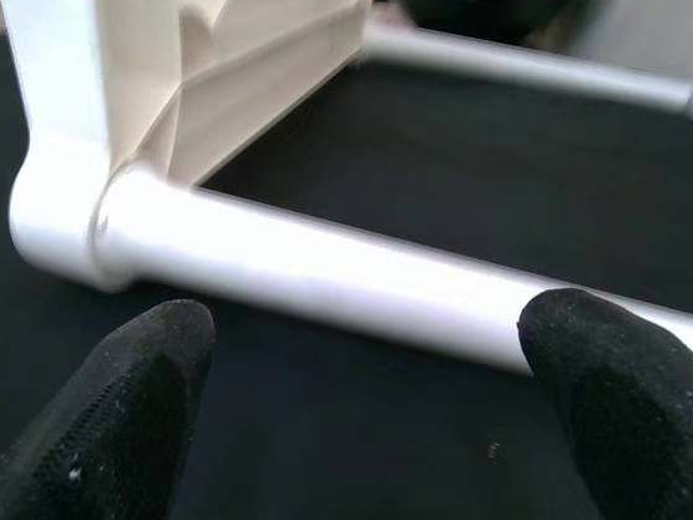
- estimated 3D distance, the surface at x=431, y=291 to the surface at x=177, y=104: 14.6 centimetres.
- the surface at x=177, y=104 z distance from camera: 23.7 centimetres.
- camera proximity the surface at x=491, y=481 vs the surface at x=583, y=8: The surface at x=491, y=481.
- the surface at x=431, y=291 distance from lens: 20.3 centimetres.
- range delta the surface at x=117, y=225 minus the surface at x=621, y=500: 13.2 centimetres.
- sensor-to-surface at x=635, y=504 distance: 7.1 centimetres.
